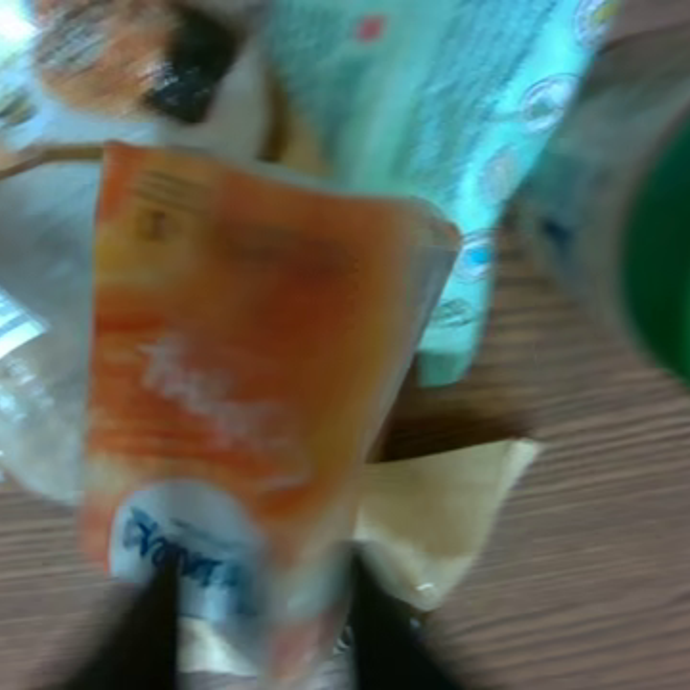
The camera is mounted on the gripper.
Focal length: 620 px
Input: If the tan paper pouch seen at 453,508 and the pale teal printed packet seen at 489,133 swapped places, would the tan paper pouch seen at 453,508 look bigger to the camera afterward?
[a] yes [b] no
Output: a
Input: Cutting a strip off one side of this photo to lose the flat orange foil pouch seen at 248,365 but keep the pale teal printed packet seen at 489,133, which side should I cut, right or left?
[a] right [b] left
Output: b
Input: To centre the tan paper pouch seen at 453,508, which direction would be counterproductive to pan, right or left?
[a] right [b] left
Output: b
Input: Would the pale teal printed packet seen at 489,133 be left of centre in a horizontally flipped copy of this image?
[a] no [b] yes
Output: b
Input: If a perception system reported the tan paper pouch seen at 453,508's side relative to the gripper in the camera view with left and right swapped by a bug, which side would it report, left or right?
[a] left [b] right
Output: a
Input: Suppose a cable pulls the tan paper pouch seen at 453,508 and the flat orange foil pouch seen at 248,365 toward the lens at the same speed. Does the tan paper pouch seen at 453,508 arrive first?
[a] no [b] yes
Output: a
